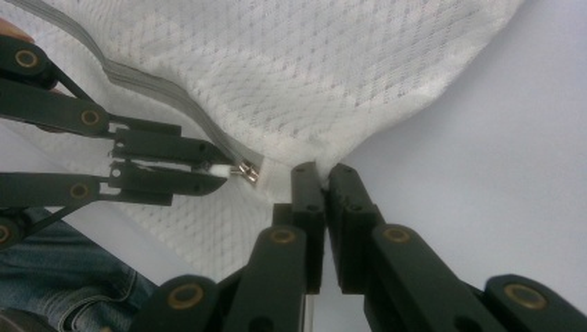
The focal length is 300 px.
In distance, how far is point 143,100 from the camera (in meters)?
0.17

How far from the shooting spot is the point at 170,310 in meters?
0.05

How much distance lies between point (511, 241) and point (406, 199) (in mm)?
54

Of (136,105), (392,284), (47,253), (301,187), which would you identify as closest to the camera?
(392,284)

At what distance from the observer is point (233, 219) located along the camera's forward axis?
16.9cm

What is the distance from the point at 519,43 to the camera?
0.469ft

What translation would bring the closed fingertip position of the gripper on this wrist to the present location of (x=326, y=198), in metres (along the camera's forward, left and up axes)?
(-0.016, -0.002, -0.004)

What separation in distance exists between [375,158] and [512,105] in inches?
2.73

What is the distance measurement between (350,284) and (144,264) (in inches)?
5.86

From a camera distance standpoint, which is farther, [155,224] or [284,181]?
[155,224]

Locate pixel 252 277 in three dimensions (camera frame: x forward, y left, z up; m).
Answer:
(0.056, 0.008, -0.021)

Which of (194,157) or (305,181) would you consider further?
(194,157)

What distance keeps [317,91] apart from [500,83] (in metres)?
0.09

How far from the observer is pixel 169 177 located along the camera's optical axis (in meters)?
0.12

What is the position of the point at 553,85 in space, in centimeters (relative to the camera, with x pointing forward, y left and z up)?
(14.1, -12.3, 3.8)

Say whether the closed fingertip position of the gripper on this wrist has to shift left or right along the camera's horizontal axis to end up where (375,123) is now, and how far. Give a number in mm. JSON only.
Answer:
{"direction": "right", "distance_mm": 25}

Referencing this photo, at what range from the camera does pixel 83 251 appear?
0.798 ft

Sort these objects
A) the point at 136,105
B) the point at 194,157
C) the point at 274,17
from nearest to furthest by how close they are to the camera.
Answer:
the point at 194,157 → the point at 274,17 → the point at 136,105

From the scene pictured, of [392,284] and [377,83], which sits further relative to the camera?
[377,83]

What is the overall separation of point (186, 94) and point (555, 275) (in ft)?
0.68

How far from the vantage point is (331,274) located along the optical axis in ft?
0.54

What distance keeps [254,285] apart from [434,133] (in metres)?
0.13

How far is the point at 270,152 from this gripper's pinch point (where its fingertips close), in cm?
2.5

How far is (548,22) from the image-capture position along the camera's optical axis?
14.0 cm

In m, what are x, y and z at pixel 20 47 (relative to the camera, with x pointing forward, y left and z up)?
(0.095, 0.086, 0.037)

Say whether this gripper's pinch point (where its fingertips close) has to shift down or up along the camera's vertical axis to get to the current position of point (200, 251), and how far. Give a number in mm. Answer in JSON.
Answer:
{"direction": "down", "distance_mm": 44}

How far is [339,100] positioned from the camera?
5.57 inches
